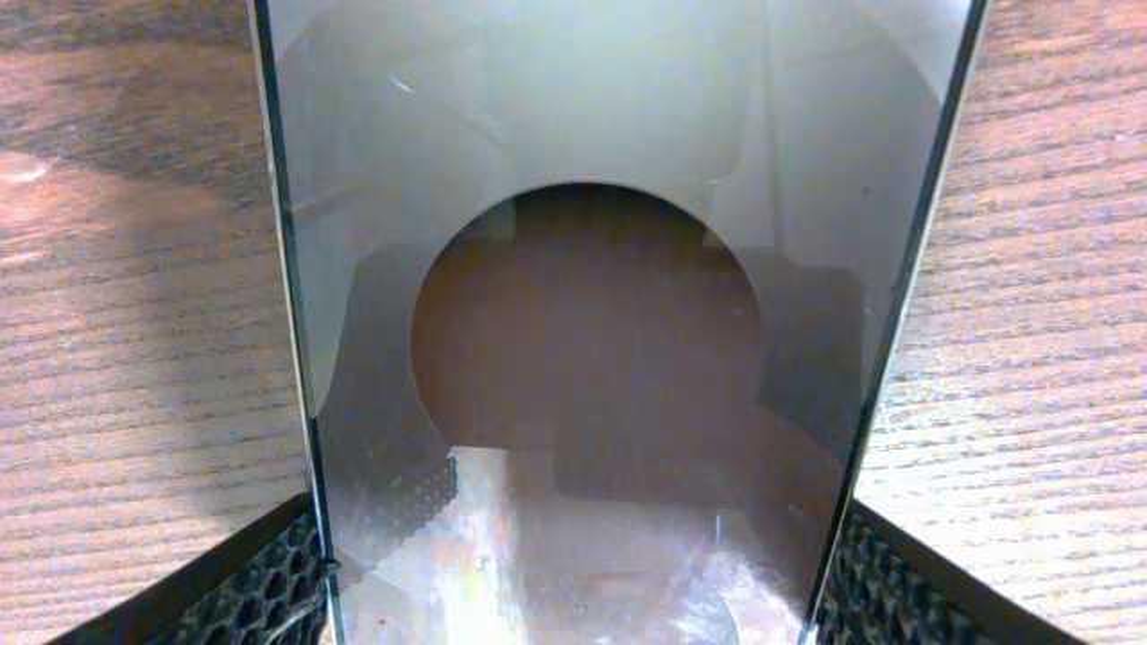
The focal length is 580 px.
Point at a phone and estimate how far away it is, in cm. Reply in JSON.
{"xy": [606, 187], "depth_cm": 7.3}
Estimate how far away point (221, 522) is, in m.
0.097
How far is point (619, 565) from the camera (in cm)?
9.3
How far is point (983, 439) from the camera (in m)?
0.090
